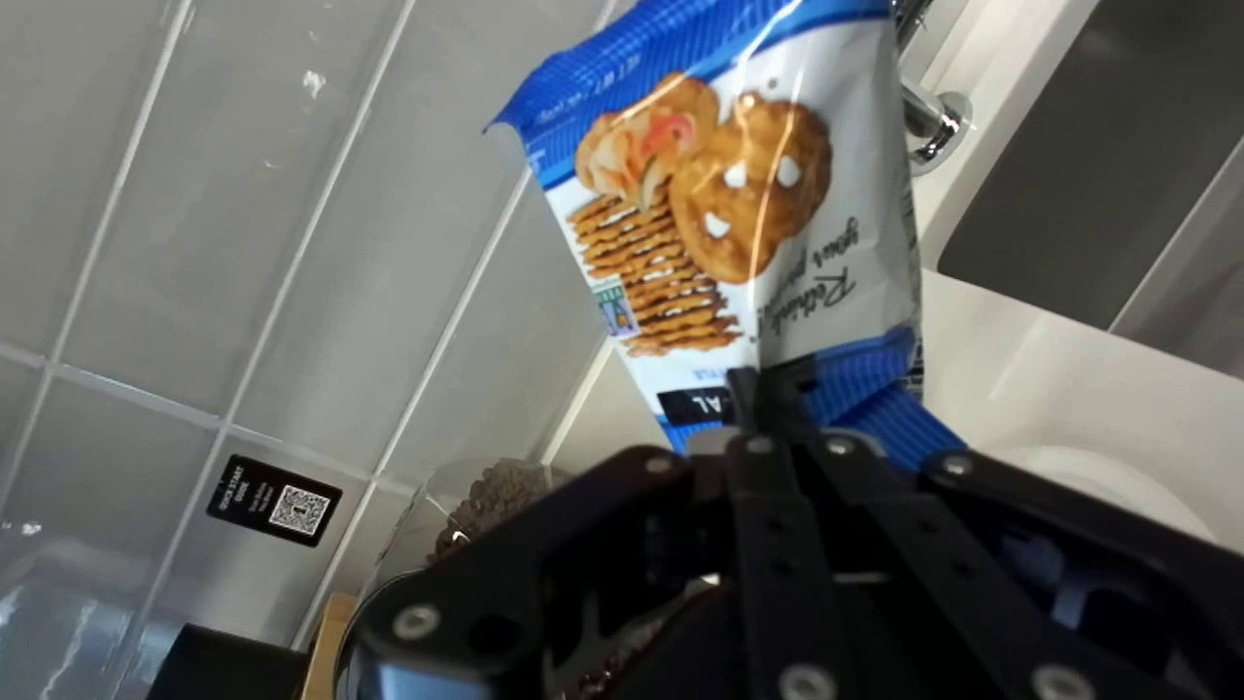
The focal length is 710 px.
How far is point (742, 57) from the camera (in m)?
0.14
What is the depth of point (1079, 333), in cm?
30.0
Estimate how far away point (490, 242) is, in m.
0.47
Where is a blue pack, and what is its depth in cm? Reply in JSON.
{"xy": [706, 124], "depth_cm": 14.2}
